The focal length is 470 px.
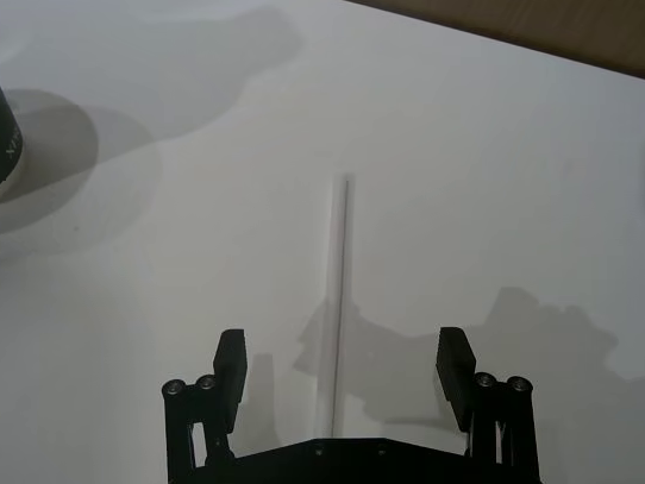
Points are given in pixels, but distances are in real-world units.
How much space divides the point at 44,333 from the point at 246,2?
248 millimetres

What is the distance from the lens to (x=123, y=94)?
10.61 inches

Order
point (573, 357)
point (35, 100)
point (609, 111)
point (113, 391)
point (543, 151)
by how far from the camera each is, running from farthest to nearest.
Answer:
point (609, 111)
point (543, 151)
point (35, 100)
point (573, 357)
point (113, 391)

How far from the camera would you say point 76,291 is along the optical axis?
8.28 inches

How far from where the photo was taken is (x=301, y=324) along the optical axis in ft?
0.710

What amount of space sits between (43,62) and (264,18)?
0.464 feet

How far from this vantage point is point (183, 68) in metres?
0.285

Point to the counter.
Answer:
(108, 309)

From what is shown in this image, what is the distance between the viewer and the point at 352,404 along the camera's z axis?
0.662 feet

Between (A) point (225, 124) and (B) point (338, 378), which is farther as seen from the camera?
(A) point (225, 124)

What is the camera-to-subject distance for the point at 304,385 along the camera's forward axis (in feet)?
0.667

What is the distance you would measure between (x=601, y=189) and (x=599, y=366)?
0.110 metres

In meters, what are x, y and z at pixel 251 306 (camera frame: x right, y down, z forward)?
(-0.033, 0.030, 0.218)

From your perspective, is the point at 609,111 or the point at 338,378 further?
the point at 609,111

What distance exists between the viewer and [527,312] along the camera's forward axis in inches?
9.20

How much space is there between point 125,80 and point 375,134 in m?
0.153

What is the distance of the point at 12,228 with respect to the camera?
0.221 metres

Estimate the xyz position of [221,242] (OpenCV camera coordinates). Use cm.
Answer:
(-5.0, 0.0, 23.2)
